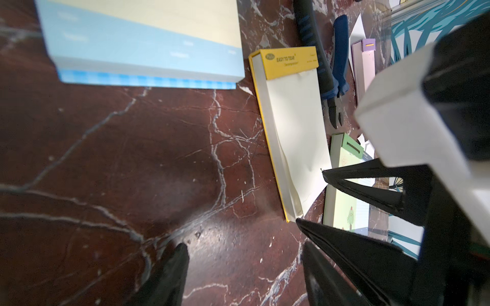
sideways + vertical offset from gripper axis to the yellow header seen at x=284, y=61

right: 3.4 cm, then up: 8.7 cm

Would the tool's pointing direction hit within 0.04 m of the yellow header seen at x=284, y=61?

no

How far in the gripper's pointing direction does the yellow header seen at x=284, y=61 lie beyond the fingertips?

9.8 cm

